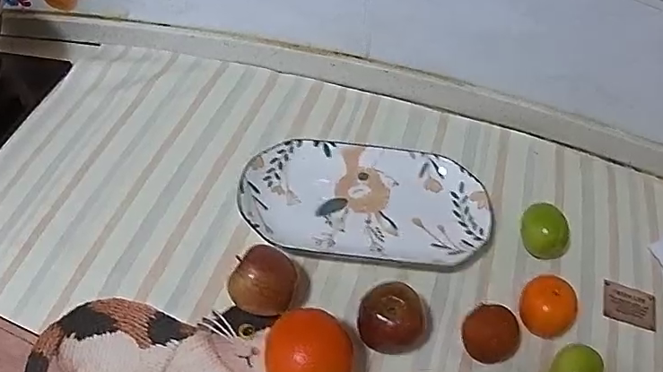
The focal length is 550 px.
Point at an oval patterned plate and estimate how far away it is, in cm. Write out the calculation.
Pixel: (366, 203)
Opposite edges: (236, 188), (492, 218)
Apparent size = sqrt((492 - 236)^2 + (218 - 188)^2) = 258 px
Physical size: about 28.5 cm
Depth = focal length * physical size / apparent size = 550 * 28.5 / 258 = 60.8 cm
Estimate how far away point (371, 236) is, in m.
0.577
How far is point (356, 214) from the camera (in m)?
0.597
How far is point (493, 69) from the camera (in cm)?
64.0
